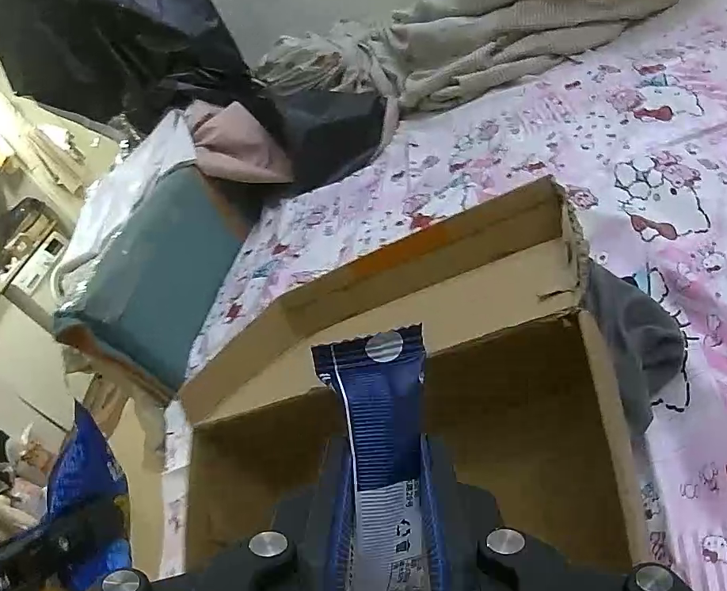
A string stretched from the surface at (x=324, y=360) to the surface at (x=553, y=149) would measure 53 cm.
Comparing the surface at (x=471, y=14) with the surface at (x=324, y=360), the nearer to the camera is the surface at (x=324, y=360).
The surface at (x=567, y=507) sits 26 cm from the camera.
